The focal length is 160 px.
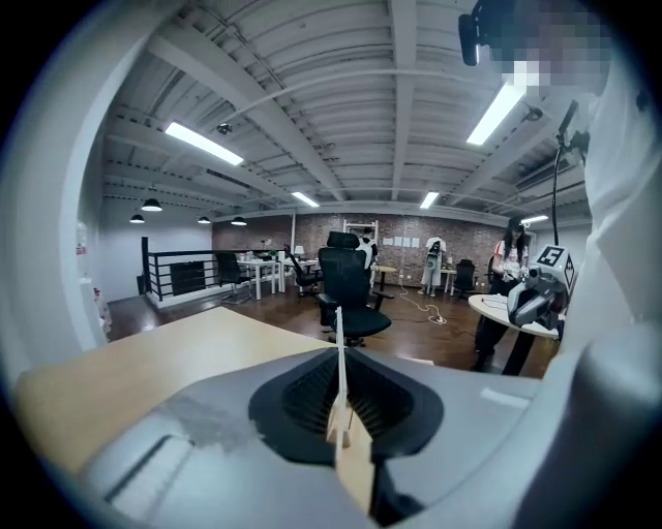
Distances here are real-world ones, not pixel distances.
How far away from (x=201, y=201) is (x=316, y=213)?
400.2cm

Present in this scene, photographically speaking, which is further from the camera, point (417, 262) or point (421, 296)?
point (417, 262)

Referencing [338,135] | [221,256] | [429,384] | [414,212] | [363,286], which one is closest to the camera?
[429,384]

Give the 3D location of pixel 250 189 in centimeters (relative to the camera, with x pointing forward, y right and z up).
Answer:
(376.6, -230.3, 216.9)

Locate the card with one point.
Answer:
[341,362]

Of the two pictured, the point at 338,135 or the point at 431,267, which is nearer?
the point at 338,135

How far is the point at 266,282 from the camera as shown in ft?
13.50

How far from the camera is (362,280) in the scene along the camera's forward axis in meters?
1.49

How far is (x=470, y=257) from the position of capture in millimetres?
3633

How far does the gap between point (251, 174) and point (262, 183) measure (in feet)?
1.36

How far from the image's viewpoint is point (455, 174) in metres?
2.37

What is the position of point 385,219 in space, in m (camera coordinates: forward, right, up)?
(4.380, 1.499, 1.426)

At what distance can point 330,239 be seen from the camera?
144.8 centimetres

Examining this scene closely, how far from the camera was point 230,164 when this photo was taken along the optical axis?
242.5 cm

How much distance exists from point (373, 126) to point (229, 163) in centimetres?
269.1

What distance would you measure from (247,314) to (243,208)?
4346 mm

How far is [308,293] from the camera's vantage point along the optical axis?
10.698ft

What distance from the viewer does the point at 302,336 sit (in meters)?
0.53
